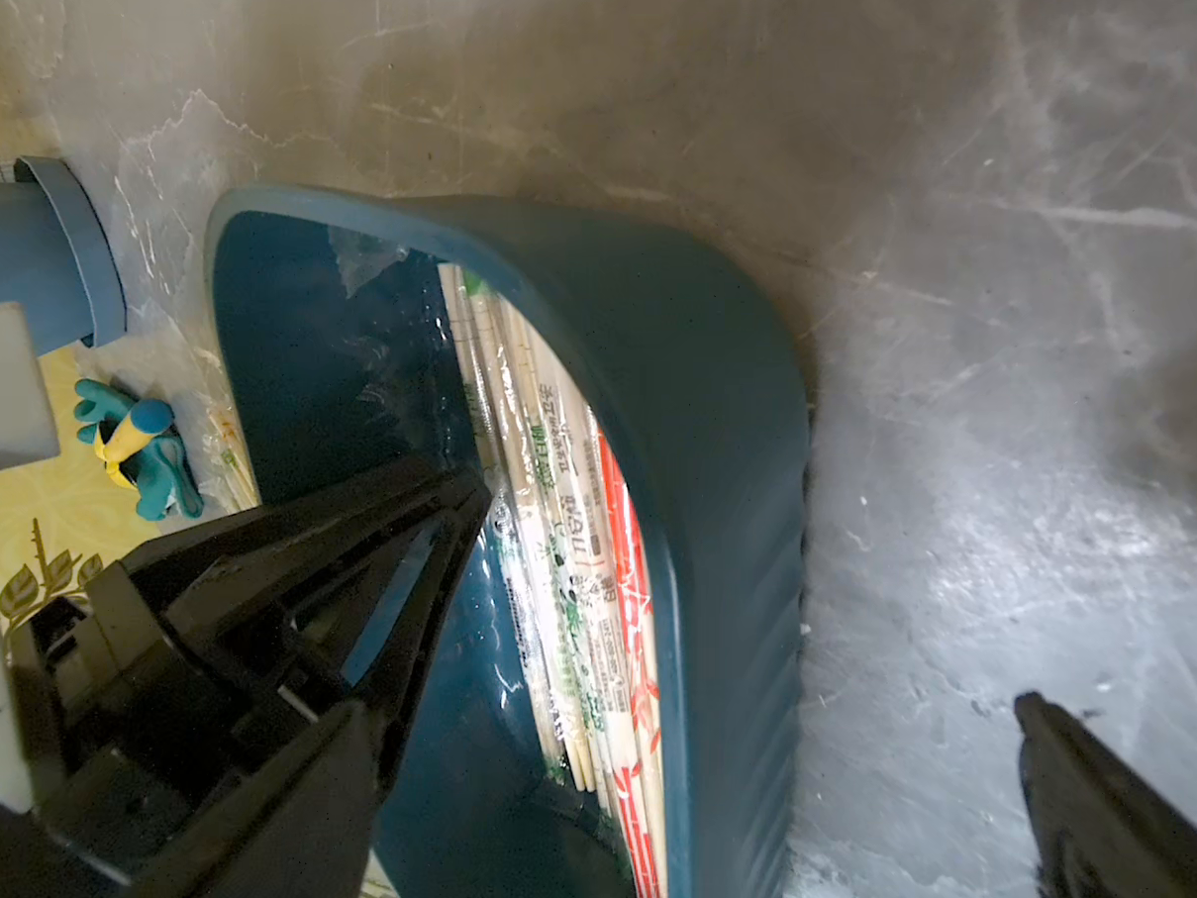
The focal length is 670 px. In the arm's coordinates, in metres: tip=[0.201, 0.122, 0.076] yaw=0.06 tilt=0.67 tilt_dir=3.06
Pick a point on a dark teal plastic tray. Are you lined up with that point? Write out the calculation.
Dark teal plastic tray: pixel (348, 381)
Spot straight below the gripper: (876, 501)
Error right in the image ≈ -0.165 m
Error up in the image ≈ -0.006 m (measured in the arm's xy plane; from this camera angle, the point appears above the landing spot)
Image right, in the arm's axes = (cos(yaw), sin(yaw)) = (cos(0.06), sin(0.06)) = (0.998, 0.060)
Image up, in the arm's axes = (-sin(yaw), cos(yaw)) = (-0.060, 0.998)
Move = error right × image right + error up × image up = -0.165 × (0.998, 0.060) + (-0.006) × (-0.060, 0.998) = (-0.164, -0.016) m
Target = tip + move = (0.201, 0.122) + (-0.164, -0.016) = (0.037, 0.106) m
Distance to move = √((-0.164)² + (-0.016)²) = 0.165 m
Lined up (within 0.02 m)? 0.165 ≥ 0.02, so no
